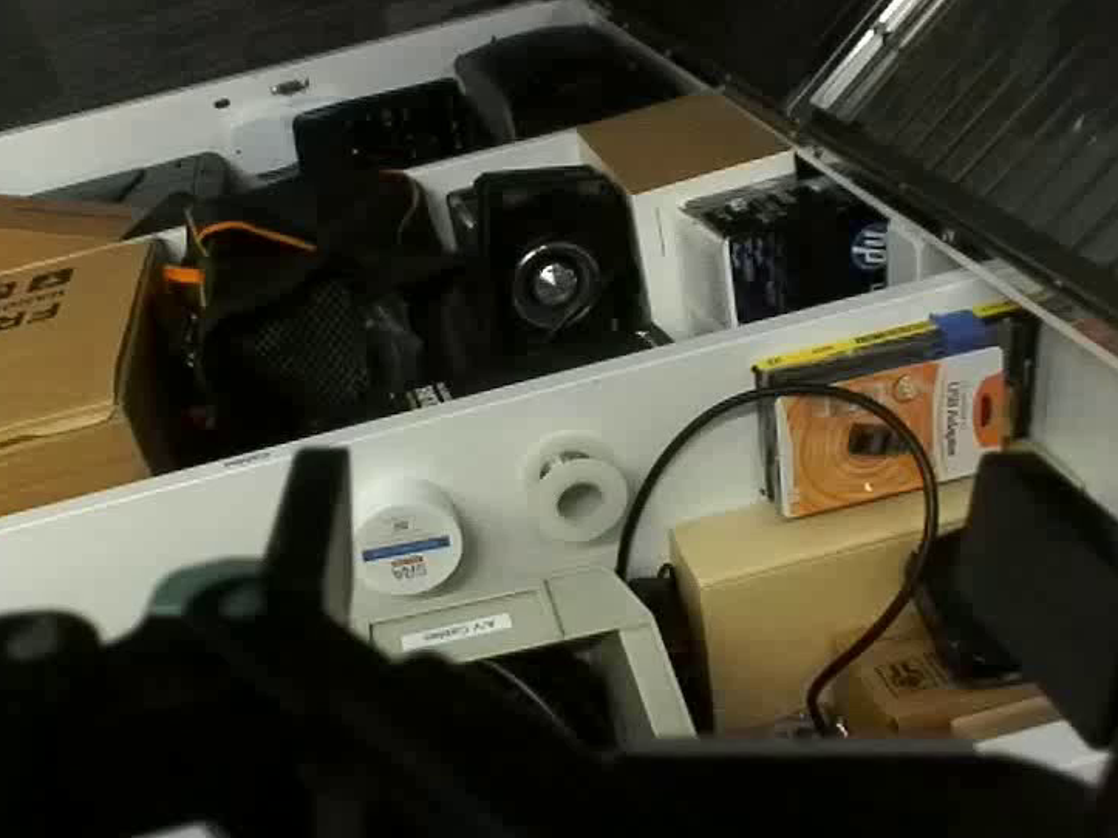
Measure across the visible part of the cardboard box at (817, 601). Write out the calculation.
Real size ≈ 11.9 cm
Endpoints: (695, 632), (899, 582)
Apparent size = √((899 - 695)² + (632 - 582)²) = 210 px
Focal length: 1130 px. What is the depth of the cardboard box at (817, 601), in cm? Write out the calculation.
Depth = focal length × real size / apparent size = 1130 × 11.9 / 210 = 64.0 cm
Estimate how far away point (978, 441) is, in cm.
61.9
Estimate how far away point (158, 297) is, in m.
0.803
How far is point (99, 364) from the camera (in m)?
0.703
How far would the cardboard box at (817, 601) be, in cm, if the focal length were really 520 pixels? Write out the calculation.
Depth = focal length × real size / apparent size = 520 × 11.9 / 210 = 29.5 cm
